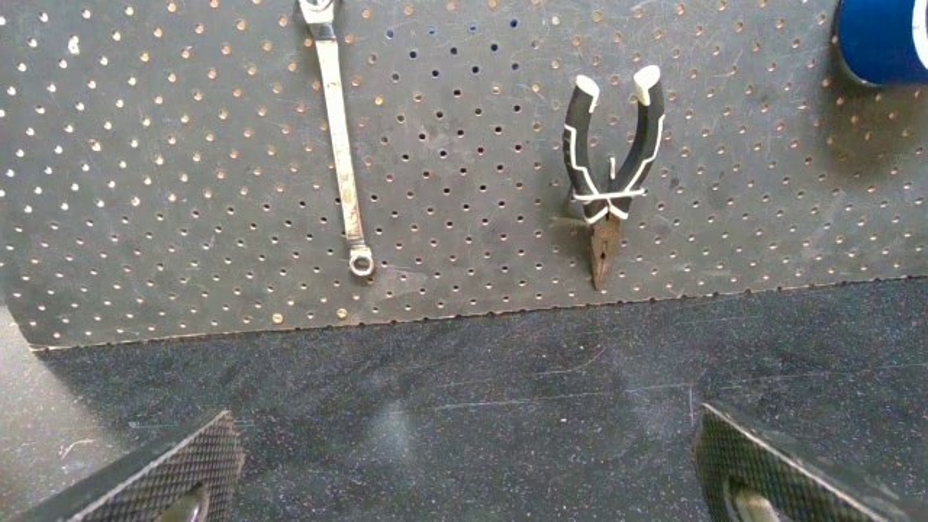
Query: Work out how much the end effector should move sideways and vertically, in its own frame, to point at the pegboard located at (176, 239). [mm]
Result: Go 223 millimeters left and 67 millimeters down.
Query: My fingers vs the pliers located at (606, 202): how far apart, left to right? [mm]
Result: It comes to 84 millimeters right.
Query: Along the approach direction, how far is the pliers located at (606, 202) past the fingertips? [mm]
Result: 225 millimeters ahead.
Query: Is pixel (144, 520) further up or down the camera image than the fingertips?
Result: In the camera image, pixel (144, 520) appears further down.
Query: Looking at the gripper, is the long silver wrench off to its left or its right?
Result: The long silver wrench? left.
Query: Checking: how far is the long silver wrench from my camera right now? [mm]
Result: It's about 359 millimeters away.
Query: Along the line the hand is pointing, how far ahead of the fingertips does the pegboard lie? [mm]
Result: 234 millimeters or so.
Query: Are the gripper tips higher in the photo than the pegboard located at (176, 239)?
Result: No.
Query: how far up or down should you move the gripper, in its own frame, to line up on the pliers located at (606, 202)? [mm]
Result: The gripper should go 27 millimeters down.
